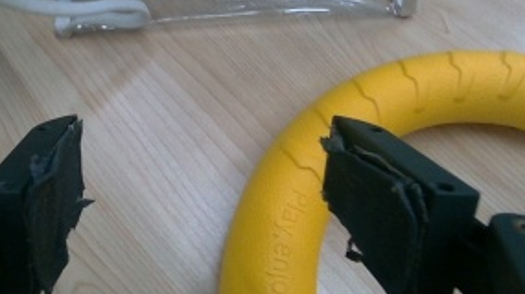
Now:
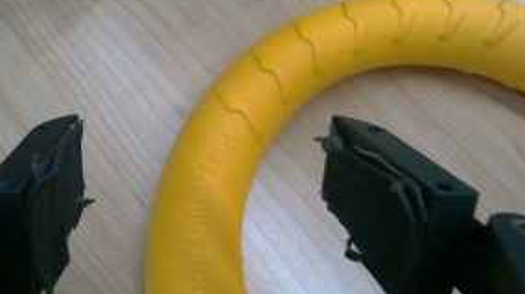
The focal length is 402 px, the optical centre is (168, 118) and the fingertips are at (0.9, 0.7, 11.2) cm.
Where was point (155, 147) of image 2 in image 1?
[215, 202]
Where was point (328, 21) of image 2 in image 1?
[389, 79]
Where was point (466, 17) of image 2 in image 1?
out of view
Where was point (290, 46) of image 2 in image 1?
[353, 104]
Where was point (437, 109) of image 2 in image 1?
[498, 167]
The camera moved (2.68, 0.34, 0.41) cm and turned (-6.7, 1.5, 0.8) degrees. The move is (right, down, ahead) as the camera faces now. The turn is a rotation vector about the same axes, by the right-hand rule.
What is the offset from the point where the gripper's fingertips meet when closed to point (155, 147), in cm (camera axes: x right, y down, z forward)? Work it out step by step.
Same point in image 1: (215, 202)
Lens distortion: small
Corrected for the turn = (215, 202) rotated by (6.7, -1.5, -0.8) degrees = (204, 153)
Parallax in x = 204 - 155 = 49 px
Pixels from centre = 204 - 168 = 36 px
Depth = (focal length * move right - pixels from centre * move ahead) / parallax = (402 * 2.68 - 36 * 0.41) / 49 = (1077.36 - 14.76) / 49 = 1062.6 / 49 = 21.7 cm
Right of the camera = (x - centre x) * depth / focal length = (155 - 168) * 21.7 / 402 = -0.7 cm
Down from the camera = (y - centre y) * depth / focal length = (147 - 118) * 21.7 / 402 = 1.6 cm
Offset = (right, down, depth) - fingertips = (-0.7, 1.6, 21.7) - (0.9, 0.7, 11.2) = (-1.6, 0.9, 10.5) cm
If I closed now, would that point be between the fingertips? no
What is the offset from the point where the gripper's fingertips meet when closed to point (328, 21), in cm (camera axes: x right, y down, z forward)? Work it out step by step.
Same point in image 1: (389, 79)
Lens distortion: small
Corrected for the turn = (389, 79) rotated by (6.7, -1.5, -0.8) degrees = (379, 29)
Parallax in x = 379 - 328 = 51 px
Pixels from centre = 379 - 168 = 211 px
Depth = (focal length * move right - pixels from centre * move ahead) / parallax = (402 * 2.68 - 211 * 0.41) / 51 = (1077.36 - 86.51) / 51 = 990.85 / 51 = 19.4 cm
Right of the camera = (x - centre x) * depth / focal length = (328 - 168) * 19.4 / 402 = 7.7 cm
Down from the camera = (y - centre y) * depth / focal length = (21 - 118) * 19.4 / 402 = -4.7 cm
Offset = (right, down, depth) - fingertips = (7.7, -4.7, 19.4) - (0.9, 0.7, 11.2) = (6.8, -5.4, 8.2) cm
If I closed now, would that point be between the fingertips? no
